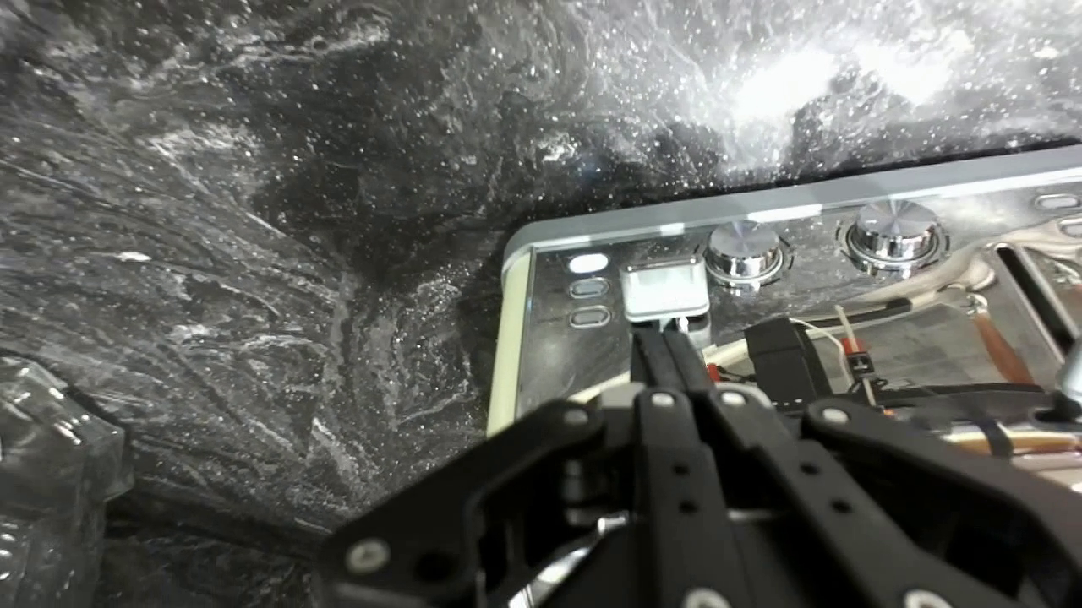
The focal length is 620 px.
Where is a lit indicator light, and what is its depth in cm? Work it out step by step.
Position in the image: (589, 263)
Endpoints: (568, 266), (608, 261)
Apparent size = sqrt((608 - 568)^2 + (266 - 261)^2) = 40 px
Actual size: about 1.7 cm
Distance = focal length * actual size / apparent size = 620 * 1.7 / 40 = 26.4 cm
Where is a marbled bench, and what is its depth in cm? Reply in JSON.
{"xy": [379, 194], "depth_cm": 30.4}
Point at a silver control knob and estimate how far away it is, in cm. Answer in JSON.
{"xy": [743, 252], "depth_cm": 24.6}
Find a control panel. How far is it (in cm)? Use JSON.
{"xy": [549, 364], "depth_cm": 23.5}
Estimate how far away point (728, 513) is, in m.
0.088
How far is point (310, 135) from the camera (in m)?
0.286
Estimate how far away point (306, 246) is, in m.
0.327
